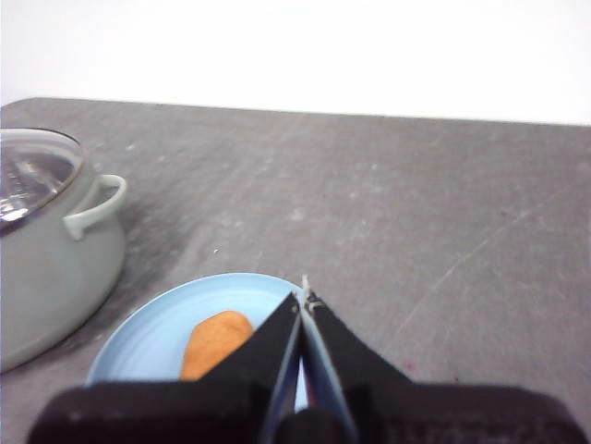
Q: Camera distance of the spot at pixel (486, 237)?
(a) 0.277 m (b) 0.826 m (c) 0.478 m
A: c
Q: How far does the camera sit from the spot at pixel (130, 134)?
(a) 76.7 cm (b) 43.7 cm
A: a
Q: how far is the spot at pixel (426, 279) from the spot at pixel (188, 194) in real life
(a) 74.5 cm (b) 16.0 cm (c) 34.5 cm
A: c
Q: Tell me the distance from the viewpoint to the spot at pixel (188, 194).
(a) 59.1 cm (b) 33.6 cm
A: a
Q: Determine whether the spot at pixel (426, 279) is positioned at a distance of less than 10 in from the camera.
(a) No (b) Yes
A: a
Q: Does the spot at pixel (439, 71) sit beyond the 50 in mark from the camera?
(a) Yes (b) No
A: b
